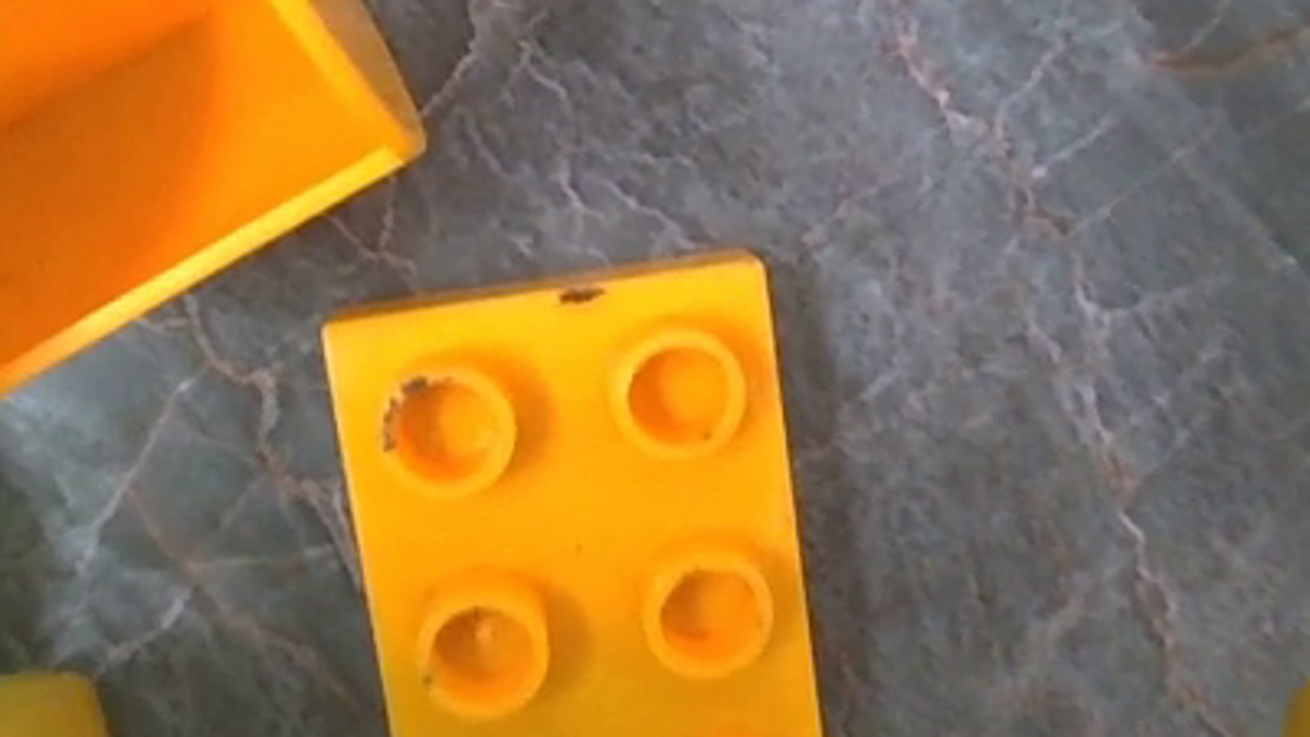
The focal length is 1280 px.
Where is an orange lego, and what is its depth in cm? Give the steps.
Location: (564, 447)
Edge pixels: (387, 707), (805, 647)
Size in the image = √((805 − 387)² + (707 − 647)²) = 422 px
Physical size ≈ 3.1 cm
Depth = focal length × physical size ÷ size in the image = 1280 × 3.1 ÷ 422 = 9.4 cm
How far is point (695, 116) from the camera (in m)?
0.099
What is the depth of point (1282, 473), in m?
0.110
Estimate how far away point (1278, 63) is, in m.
0.105
